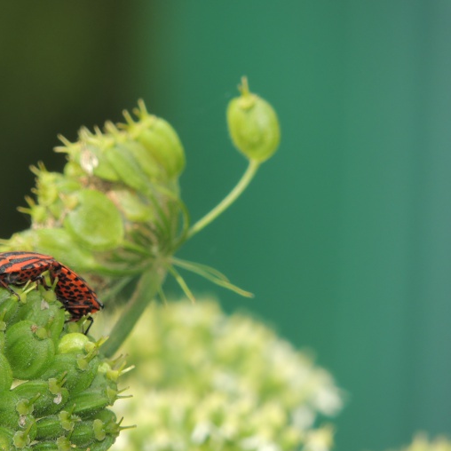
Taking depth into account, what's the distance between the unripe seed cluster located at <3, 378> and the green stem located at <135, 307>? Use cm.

Looks like 3.3 cm.

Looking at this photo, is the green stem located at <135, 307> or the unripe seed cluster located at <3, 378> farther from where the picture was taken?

The farther one is the green stem.

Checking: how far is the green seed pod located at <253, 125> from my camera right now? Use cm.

Close to 19.7 cm.

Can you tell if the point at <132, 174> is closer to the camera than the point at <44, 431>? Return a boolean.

false

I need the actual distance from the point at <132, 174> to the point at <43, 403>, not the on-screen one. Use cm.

Approximately 4.3 cm.

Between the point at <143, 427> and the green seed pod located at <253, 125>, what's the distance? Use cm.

About 7.1 cm.

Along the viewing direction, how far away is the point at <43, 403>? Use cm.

Approximately 16.0 cm.

